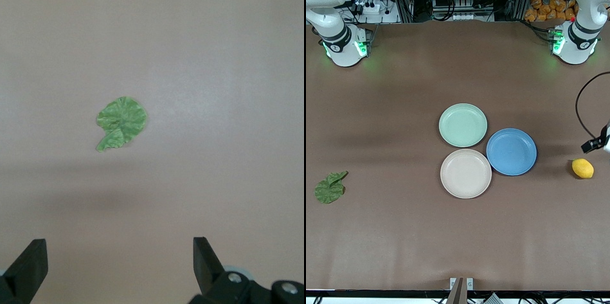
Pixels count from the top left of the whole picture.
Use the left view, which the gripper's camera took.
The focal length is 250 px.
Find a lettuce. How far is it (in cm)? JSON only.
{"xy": [120, 121], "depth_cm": 60.3}
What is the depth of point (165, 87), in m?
0.593
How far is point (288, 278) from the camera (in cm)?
61.9
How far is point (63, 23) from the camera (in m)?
0.590
